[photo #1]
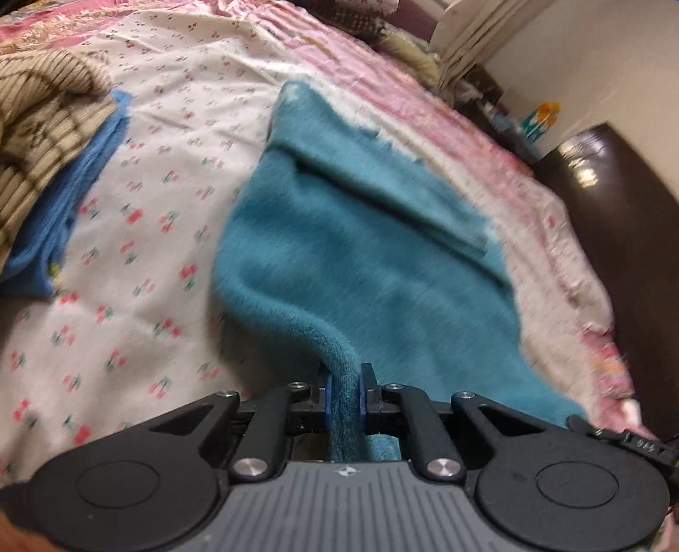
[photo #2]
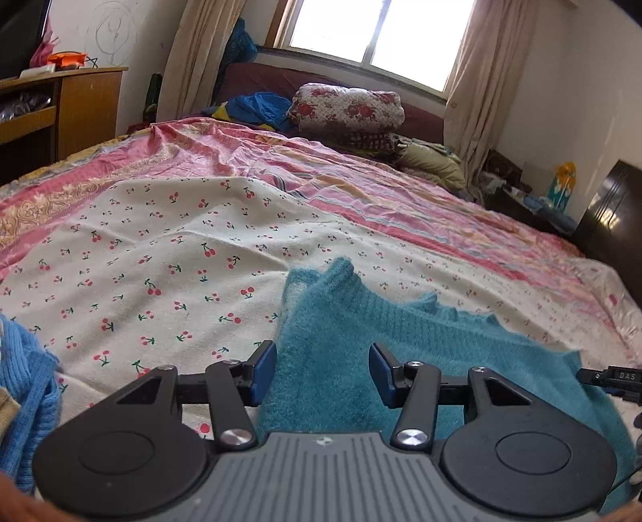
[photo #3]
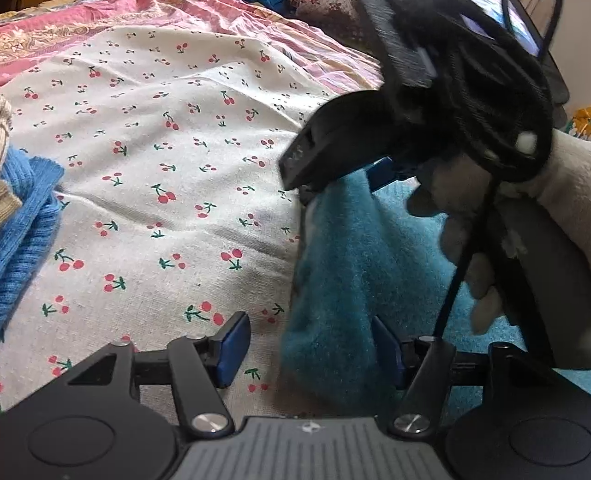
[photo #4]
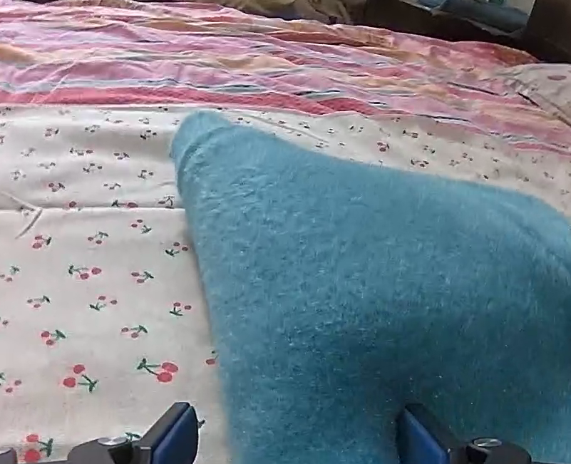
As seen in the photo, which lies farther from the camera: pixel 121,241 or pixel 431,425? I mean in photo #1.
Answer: pixel 121,241
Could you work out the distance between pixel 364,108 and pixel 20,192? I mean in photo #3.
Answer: 6.3 inches
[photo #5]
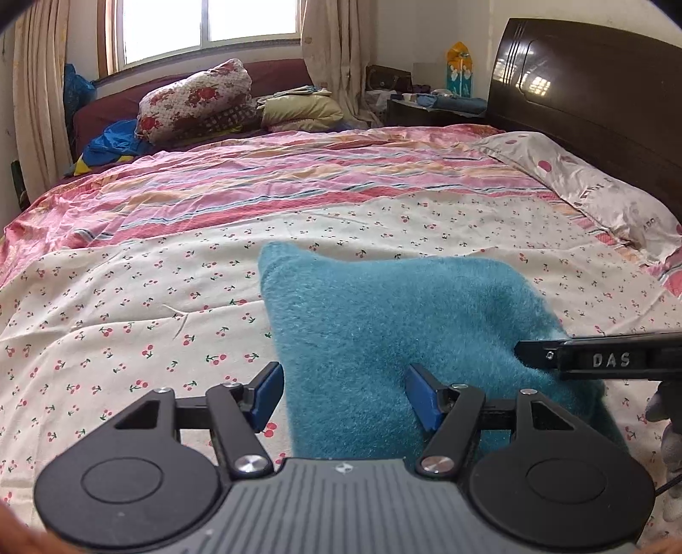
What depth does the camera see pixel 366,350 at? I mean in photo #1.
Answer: 10.0 inches
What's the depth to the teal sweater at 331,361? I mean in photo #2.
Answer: 7.5 inches
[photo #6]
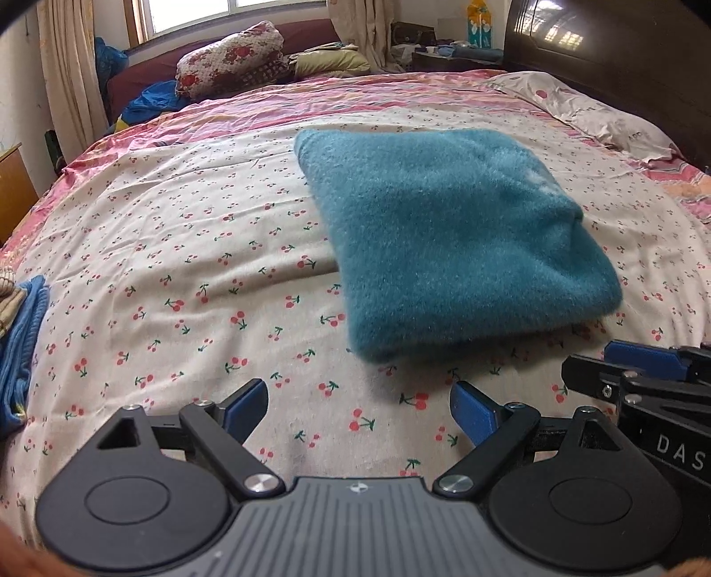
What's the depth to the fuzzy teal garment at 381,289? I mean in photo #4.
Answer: 7.0 inches
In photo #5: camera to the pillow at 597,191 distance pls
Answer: 22.2 inches
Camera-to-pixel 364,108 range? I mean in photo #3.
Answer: 5.2 inches
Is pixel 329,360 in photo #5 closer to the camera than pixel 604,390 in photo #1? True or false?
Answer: true
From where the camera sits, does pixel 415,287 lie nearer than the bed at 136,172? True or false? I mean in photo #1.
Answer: false
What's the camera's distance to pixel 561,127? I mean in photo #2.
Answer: 55.3 inches
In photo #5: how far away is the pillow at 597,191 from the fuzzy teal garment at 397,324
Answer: 29.6 inches
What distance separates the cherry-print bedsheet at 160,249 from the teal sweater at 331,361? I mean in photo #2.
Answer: 8.0 inches
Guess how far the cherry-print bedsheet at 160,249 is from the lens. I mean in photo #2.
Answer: 10.5 inches
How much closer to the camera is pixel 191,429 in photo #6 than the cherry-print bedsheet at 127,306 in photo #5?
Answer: 8.7 inches
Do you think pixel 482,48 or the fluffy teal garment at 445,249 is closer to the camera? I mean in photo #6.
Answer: the fluffy teal garment at 445,249
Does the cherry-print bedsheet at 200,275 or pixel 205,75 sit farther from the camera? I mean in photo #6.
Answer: pixel 205,75
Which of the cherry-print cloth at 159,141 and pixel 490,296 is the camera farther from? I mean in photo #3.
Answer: the cherry-print cloth at 159,141
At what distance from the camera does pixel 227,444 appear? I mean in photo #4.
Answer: 7.5 inches
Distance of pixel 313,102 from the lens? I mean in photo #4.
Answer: 23.4 inches
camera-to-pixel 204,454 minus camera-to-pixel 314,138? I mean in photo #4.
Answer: -12.1 inches
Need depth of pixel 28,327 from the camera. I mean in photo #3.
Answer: 4.6 inches
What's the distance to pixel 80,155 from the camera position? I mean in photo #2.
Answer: 19.7 inches
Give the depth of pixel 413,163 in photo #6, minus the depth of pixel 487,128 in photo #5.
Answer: -32.4 inches
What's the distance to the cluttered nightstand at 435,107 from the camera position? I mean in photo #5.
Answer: 46.8 inches
